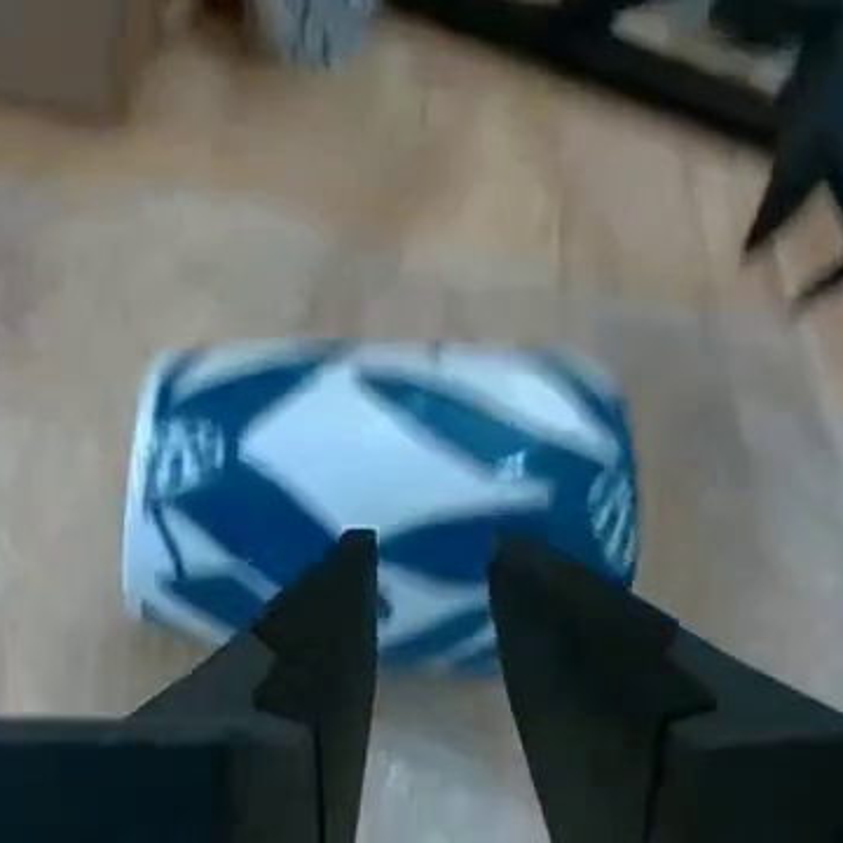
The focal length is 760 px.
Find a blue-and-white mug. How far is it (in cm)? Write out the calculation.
Pixel: (441, 443)
Endpoints: (130, 480), (636, 521)
Size in pixels = sqrt((636 - 130)^2 + (521 - 480)^2) = 508 px
Real size ≈ 10.3 cm
Depth = focal length * real size / size in pixels = 760 * 10.3 / 508 = 15.4 cm
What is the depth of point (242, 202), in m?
0.32
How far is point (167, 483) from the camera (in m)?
0.15
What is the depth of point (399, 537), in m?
0.15
